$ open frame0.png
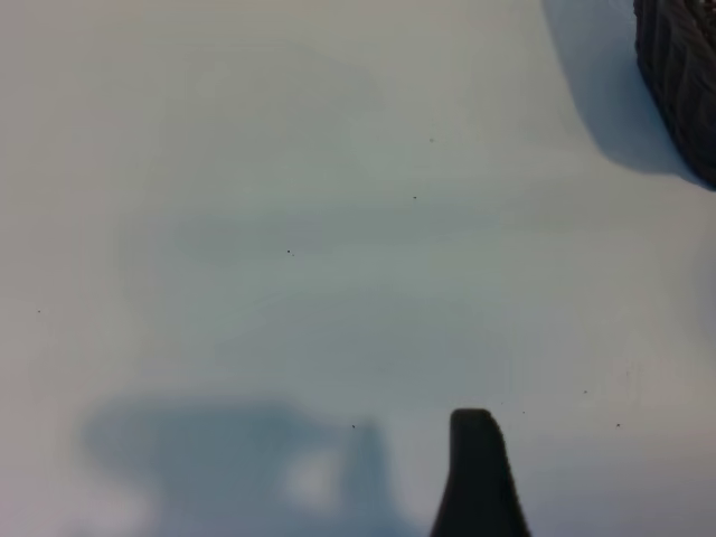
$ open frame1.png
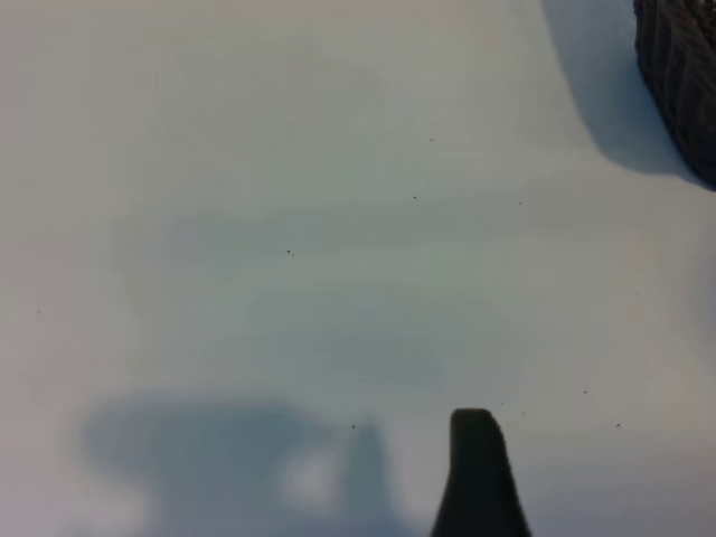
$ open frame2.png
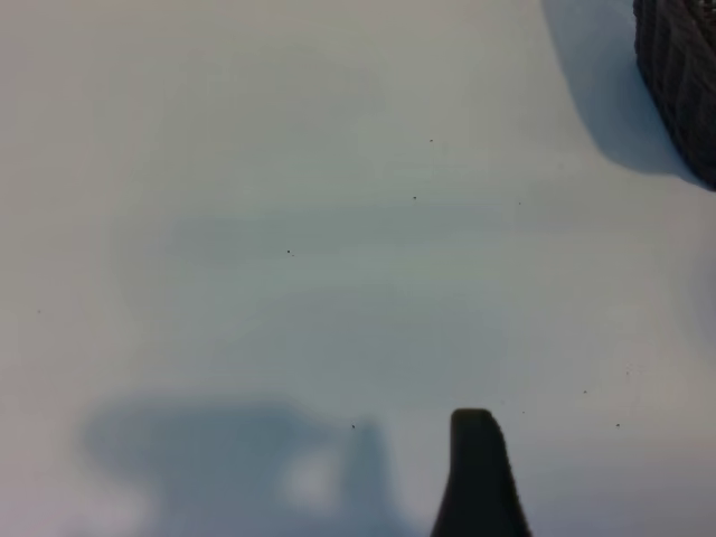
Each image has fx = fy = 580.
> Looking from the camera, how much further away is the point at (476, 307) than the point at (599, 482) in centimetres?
4.2 cm
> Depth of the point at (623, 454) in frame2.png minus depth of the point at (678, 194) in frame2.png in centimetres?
-6.9 cm
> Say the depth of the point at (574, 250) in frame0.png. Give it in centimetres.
31.7 cm
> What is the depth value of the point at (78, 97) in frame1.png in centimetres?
37.9 cm
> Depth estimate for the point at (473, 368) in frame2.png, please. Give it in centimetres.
28.5 cm
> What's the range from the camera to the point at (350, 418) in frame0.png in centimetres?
27.5 cm
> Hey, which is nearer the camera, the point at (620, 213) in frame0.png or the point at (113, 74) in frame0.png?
the point at (620, 213) in frame0.png
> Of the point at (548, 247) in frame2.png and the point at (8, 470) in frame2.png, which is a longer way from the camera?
the point at (548, 247) in frame2.png
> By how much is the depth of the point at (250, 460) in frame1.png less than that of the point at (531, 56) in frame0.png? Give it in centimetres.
12.4 cm
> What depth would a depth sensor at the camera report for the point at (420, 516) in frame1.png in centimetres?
25.4 cm
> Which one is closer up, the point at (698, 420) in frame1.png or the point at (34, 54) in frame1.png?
the point at (698, 420) in frame1.png
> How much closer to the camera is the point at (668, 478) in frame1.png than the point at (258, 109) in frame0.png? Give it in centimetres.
11.2 cm
